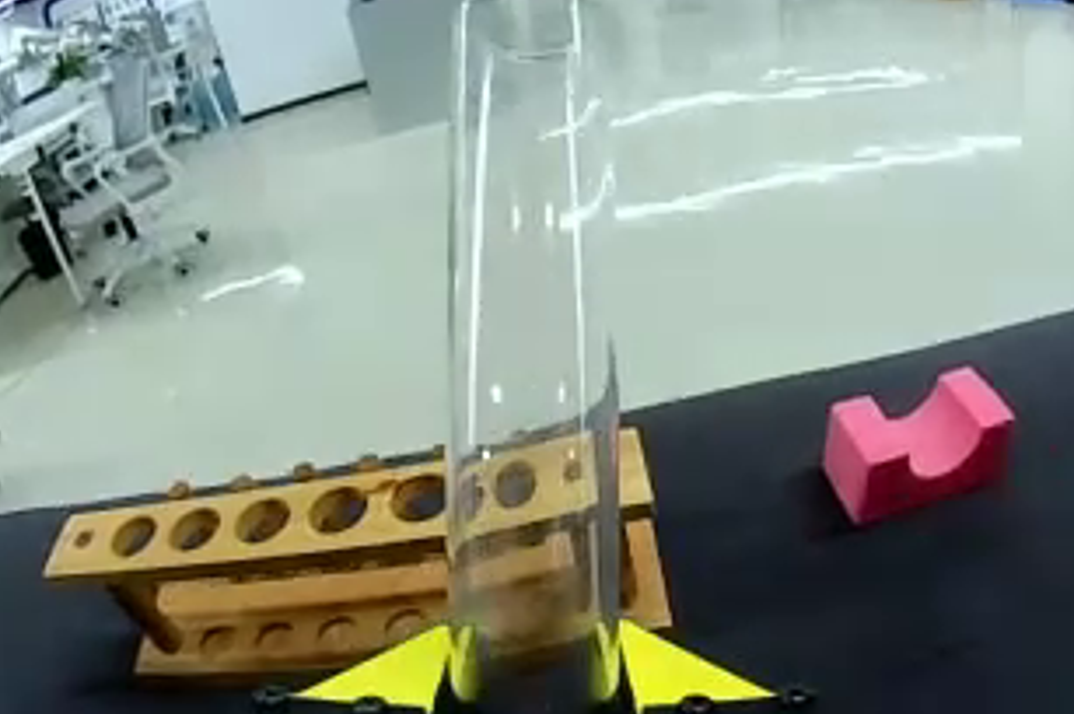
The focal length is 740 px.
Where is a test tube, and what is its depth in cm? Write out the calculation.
Pixel: (537, 530)
Endpoints: (453, 589), (617, 589)
Size in pixels = 617 - 453 = 164 px
Physical size ≈ 2.2 cm
Depth = focal length * physical size / size in pixels = 740 * 2.2 / 164 = 9.9 cm
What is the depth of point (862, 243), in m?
2.073
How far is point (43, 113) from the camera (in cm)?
331.9
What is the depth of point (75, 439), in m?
1.921
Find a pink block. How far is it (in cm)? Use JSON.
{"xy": [925, 456], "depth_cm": 29.4}
